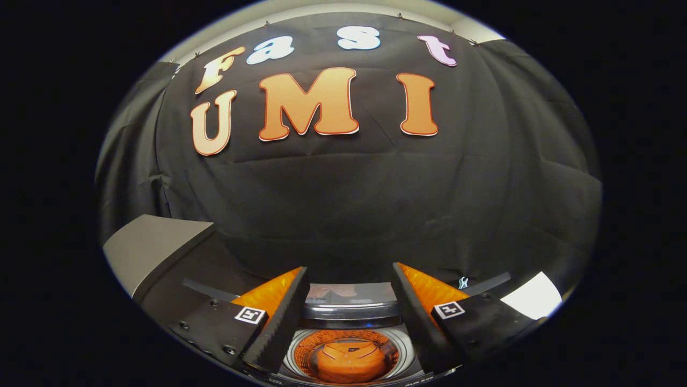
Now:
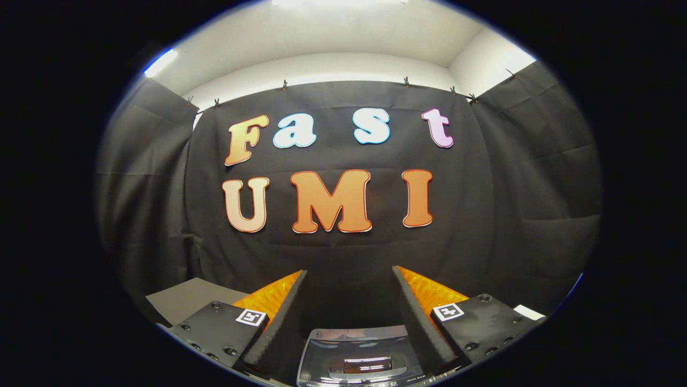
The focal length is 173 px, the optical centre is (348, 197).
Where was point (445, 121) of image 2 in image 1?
[446, 47]
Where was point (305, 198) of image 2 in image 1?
[275, 100]
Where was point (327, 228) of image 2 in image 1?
[301, 130]
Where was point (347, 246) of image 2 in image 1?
[328, 155]
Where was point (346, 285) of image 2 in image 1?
[328, 213]
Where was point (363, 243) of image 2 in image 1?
[349, 151]
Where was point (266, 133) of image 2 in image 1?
[240, 57]
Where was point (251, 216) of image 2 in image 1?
[215, 134]
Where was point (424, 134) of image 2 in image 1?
[421, 49]
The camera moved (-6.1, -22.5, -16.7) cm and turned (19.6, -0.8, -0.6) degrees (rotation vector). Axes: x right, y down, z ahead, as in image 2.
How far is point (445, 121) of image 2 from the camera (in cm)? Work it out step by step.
Same point in image 1: (446, 47)
Lens distortion: too large to triangulate
Depth ≈ 88.7 cm
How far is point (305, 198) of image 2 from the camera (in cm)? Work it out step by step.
Same point in image 1: (275, 100)
Lens distortion: too large to triangulate
Depth ≈ 79.6 cm
